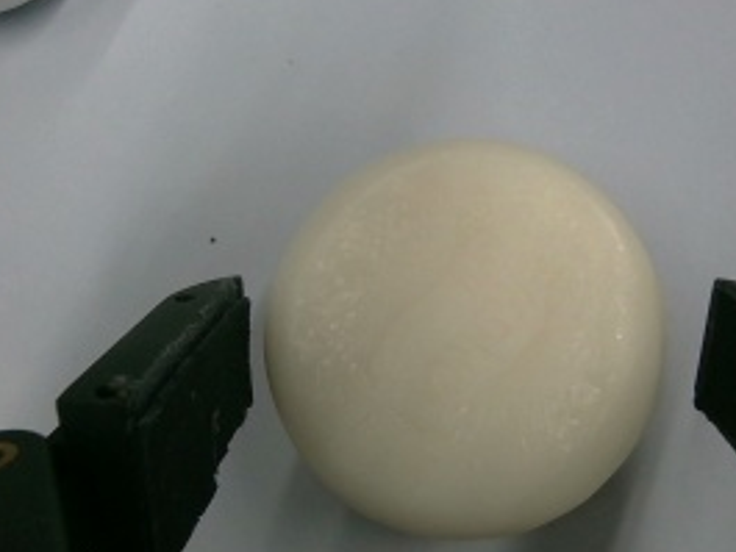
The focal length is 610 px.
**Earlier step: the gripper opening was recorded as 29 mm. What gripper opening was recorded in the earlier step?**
The recorded gripper opening was 29 mm.

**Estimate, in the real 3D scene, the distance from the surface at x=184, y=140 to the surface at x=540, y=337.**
9.9cm

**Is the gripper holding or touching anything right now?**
No, the gripper is open and there is a gap between its fingers and the nearby object.

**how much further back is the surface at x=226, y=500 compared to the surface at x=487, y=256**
3.3cm

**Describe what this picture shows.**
A round, cream-coloured object that looks like a bar of soap sits on a plain pale surface between two dark gripper fingers.

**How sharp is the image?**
Slightly blurry and grainy

